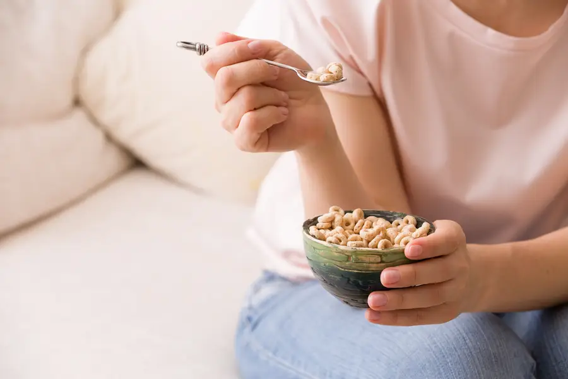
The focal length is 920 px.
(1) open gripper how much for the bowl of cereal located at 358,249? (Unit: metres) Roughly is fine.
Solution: 0.11 m
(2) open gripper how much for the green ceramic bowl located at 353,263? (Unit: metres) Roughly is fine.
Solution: 0.11 m
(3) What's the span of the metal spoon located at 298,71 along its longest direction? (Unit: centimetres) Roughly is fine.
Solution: 15 cm
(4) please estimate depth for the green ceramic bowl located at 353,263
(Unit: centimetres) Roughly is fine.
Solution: 76 cm
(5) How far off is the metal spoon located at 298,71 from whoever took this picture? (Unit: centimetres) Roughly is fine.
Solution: 83 cm
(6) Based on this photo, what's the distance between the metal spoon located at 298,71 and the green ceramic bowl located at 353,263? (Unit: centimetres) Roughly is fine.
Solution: 18 cm
